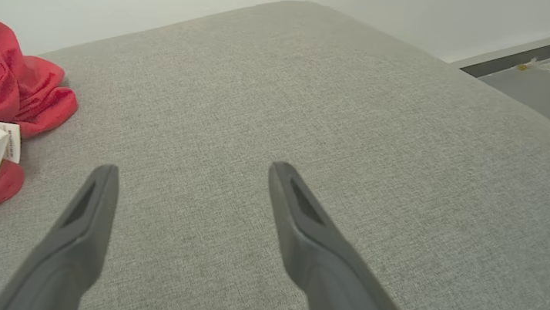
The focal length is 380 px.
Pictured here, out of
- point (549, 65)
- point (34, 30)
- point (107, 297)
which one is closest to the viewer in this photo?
point (107, 297)

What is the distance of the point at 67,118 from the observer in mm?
292

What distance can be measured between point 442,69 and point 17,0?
2.036ft

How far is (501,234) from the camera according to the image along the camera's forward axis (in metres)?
0.23

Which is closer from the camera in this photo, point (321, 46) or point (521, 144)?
point (521, 144)

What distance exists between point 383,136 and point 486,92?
122 mm

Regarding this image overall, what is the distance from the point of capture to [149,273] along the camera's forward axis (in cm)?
19.6

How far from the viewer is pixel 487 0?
3.004 feet

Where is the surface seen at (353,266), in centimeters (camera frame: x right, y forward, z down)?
(1.6, 7.8, 2.2)

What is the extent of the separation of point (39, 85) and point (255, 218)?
0.707 ft

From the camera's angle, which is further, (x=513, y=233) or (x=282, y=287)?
(x=513, y=233)

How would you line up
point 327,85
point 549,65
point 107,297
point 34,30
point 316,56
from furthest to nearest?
point 549,65 > point 34,30 > point 316,56 > point 327,85 > point 107,297

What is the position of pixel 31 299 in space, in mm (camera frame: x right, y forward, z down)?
(-44, 61, 26)

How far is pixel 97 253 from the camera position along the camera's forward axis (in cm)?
8.1

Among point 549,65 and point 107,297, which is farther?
point 549,65

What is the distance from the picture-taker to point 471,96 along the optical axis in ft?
1.08

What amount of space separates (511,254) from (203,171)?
0.18 m

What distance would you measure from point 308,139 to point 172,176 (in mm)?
100

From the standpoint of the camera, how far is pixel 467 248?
0.719ft

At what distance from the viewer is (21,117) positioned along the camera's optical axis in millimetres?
266

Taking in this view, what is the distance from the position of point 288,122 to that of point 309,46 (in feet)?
0.47

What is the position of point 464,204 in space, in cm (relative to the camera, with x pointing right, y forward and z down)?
(11.0, 24.0, 2.9)

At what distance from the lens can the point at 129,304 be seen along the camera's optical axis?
183mm
